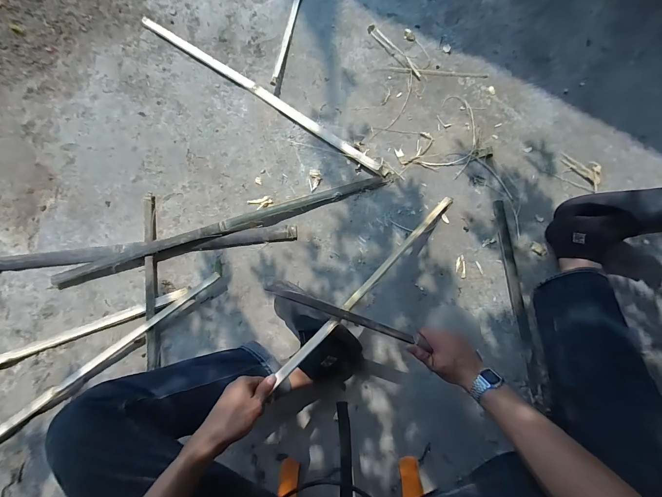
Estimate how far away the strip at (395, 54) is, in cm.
91.5
